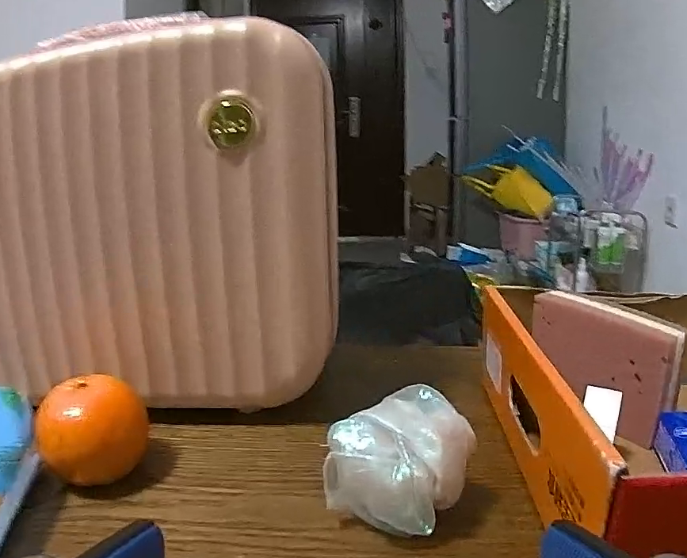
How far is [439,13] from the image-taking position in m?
4.246

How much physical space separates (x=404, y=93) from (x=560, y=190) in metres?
2.451

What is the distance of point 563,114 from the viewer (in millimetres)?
2733

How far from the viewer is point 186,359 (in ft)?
1.100

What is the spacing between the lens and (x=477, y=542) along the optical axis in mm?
238

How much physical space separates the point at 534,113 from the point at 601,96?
0.553 meters

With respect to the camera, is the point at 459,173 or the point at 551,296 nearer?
the point at 551,296

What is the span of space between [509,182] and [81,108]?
2.373 meters

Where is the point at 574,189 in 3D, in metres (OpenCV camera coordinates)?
(0.895, -0.372, 2.190)

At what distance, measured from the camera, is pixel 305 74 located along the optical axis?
30.3 centimetres

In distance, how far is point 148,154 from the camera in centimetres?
30.5

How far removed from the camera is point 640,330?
30.5cm

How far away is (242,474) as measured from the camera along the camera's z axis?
0.298 metres

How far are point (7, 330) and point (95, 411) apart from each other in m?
0.112

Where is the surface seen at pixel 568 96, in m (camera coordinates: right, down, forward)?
(1.073, -0.922, 2.655)

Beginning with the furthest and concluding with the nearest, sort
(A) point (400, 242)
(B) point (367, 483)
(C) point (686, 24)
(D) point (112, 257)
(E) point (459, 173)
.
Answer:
(A) point (400, 242) → (E) point (459, 173) → (C) point (686, 24) → (D) point (112, 257) → (B) point (367, 483)

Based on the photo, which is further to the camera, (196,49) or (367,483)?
(196,49)

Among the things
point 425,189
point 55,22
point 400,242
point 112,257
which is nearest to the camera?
point 112,257

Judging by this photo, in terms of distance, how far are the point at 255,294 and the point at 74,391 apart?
0.366 ft

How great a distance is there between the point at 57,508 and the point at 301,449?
0.139 meters

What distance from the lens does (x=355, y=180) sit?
15.317 feet

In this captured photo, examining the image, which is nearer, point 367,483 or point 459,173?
point 367,483

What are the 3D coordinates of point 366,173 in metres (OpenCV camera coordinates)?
(0.177, -0.833, 4.647)
